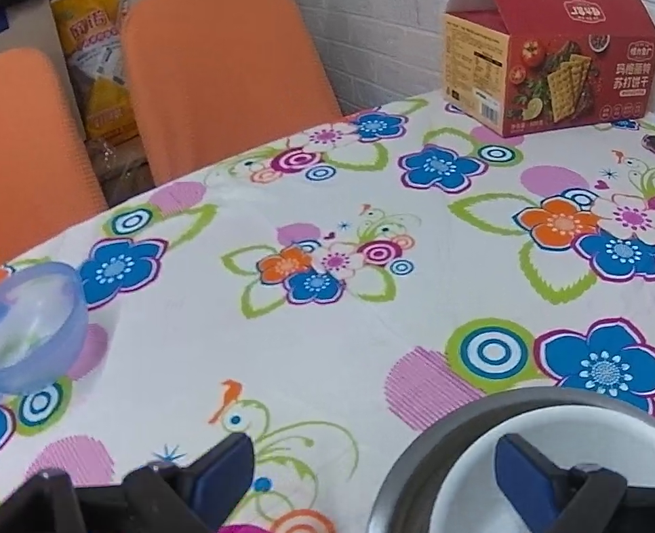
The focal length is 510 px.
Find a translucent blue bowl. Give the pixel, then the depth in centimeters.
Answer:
(24,329), 33.3 centimeters

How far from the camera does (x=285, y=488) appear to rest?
0.737 feet

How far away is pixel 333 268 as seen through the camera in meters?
0.35

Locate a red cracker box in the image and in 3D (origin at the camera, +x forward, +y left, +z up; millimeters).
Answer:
(553, 58), at (440, -218, 215)

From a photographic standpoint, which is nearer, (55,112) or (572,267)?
(572,267)

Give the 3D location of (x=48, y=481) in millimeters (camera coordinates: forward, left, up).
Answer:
(87, 60, -42)

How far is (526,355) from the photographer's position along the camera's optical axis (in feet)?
0.88

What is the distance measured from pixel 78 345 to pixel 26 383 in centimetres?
4.3

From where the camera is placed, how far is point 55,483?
0.281 ft

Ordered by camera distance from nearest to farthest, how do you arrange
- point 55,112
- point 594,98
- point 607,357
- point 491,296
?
point 607,357, point 491,296, point 594,98, point 55,112

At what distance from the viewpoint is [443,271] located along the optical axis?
334 mm

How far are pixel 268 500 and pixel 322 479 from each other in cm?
2.8

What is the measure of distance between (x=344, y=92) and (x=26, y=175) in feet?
2.47

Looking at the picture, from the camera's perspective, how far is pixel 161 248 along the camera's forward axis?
391mm

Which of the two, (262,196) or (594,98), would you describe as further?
(594,98)

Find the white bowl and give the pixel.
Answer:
(472, 526)

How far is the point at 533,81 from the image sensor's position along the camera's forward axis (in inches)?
17.75

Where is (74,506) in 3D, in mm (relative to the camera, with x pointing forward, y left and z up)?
(76, 47, -41)

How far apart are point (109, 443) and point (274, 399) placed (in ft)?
0.33

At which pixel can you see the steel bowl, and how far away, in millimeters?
[404,492], 171 millimeters

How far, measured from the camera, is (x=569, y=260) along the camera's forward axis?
1.082 feet
